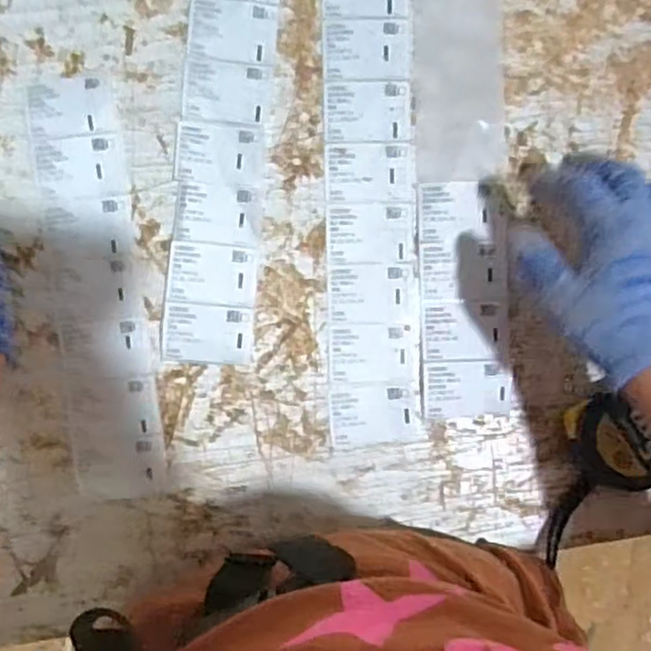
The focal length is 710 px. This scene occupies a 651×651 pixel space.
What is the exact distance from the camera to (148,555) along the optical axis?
0.482 metres

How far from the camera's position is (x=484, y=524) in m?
0.501

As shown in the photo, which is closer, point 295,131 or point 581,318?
point 581,318

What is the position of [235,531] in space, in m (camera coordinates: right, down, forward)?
(-0.062, 0.142, 0.485)

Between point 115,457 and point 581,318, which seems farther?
point 115,457

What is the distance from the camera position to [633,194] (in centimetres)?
41.3

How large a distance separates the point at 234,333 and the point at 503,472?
0.212 meters

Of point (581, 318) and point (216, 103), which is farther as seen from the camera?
point (216, 103)

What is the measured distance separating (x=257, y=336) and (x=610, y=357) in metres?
0.224

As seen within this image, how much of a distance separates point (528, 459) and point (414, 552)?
12.7 centimetres

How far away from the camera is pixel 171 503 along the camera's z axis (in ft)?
1.583

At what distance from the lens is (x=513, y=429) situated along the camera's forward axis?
0.501 meters

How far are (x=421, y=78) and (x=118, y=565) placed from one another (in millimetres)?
395

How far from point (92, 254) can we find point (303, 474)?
20.8 centimetres

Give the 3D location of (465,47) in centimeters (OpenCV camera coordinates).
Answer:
(9.7, -19.2, 49.8)

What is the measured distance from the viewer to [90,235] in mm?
476

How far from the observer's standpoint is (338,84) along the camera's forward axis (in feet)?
1.608

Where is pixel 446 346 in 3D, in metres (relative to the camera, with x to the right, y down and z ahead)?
(0.084, 0.015, 0.494)

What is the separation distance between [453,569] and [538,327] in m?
0.178

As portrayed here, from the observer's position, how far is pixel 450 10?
0.497m

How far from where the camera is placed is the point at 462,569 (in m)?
0.418
